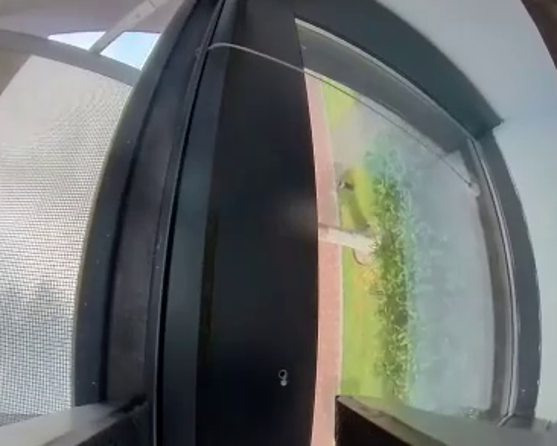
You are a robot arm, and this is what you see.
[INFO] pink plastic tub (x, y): not in the image
[INFO] bar pixel: column 245, row 248
[INFO] camera depth of the spot at column 256, row 363: 8.8 cm
